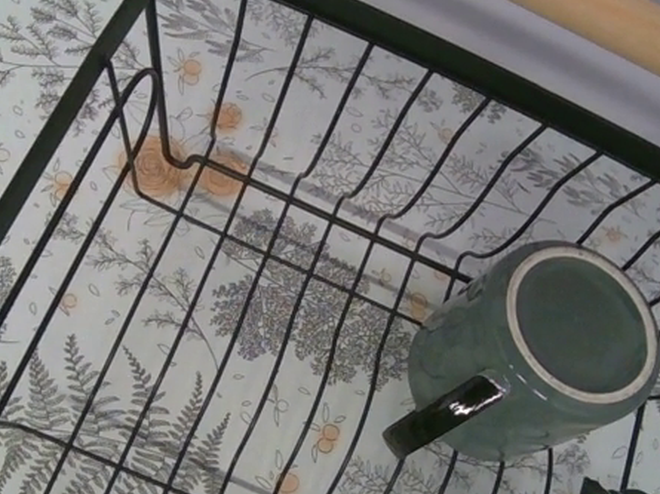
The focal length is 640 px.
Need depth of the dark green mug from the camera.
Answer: Close to 26.2cm.
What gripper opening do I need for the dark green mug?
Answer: 8.3cm, roughly.
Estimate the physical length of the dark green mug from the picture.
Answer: About 11.7cm, I think.
